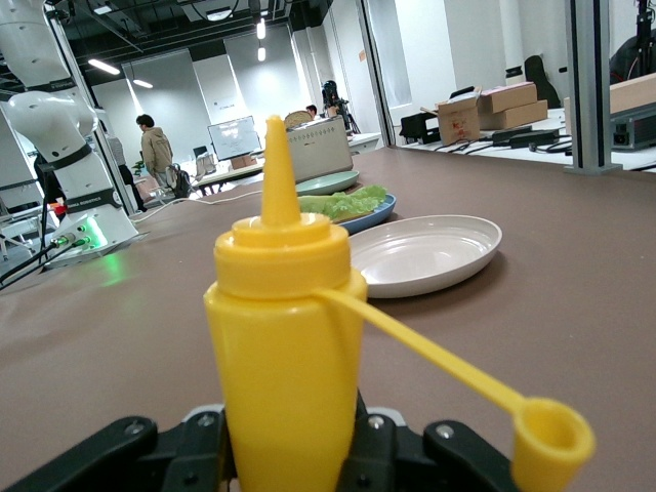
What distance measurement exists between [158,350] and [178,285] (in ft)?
0.666

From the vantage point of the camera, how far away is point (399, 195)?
0.805 m

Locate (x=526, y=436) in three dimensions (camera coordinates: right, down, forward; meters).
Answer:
(0.035, 0.034, 0.070)

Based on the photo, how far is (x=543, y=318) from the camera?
296mm

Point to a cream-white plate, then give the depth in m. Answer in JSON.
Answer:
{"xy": [431, 251], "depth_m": 0.459}

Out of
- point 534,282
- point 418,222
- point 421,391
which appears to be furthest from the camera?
point 418,222

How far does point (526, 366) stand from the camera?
252 millimetres

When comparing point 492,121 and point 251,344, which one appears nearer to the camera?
point 251,344

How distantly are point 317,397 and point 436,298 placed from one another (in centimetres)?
28.8

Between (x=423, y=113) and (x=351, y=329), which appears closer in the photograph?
(x=351, y=329)

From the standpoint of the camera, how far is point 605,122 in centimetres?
61.4

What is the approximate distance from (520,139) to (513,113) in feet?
1.625

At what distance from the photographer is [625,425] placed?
0.195m

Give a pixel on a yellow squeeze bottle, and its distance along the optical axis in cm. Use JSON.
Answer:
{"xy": [288, 350], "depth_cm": 8.8}

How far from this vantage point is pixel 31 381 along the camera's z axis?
1.316 ft

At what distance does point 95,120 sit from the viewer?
39.60 inches

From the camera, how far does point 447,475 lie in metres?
0.097

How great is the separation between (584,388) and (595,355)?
0.033 metres

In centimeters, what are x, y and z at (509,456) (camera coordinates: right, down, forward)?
(8.8, 10.3, 19.4)
